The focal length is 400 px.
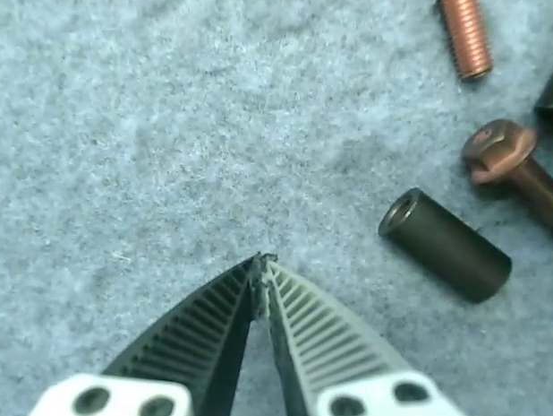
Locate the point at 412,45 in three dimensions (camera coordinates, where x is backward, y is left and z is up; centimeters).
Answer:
(-11.7, -3.9, 4.7)

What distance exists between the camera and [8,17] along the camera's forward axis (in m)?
0.129

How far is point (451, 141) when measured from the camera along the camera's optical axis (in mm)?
120

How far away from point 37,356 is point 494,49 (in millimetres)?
183

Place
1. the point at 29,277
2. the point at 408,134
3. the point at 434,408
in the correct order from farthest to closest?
1. the point at 29,277
2. the point at 408,134
3. the point at 434,408

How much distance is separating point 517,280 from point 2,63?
17.8 cm

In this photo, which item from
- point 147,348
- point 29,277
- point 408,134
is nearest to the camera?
point 147,348

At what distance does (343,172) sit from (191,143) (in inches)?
1.94

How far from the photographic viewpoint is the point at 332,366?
83 millimetres

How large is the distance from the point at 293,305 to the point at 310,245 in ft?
0.100

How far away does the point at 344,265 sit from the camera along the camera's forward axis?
130 millimetres

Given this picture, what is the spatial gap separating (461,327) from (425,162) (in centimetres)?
5.4

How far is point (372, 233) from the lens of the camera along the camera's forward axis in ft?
0.418

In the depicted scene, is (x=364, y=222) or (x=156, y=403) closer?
(x=156, y=403)

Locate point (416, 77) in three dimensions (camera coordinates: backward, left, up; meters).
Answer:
(-0.118, -0.041, 0.038)

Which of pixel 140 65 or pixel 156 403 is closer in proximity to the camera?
pixel 156 403

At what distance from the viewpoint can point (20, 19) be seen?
0.129m

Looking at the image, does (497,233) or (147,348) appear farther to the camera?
(497,233)

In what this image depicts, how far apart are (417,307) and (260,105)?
81mm

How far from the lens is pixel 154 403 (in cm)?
7.0

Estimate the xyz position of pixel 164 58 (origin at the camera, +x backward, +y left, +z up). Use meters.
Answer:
(-0.126, 0.035, 0.046)

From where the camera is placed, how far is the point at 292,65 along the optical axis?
0.399 ft

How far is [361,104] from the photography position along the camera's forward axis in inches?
4.77
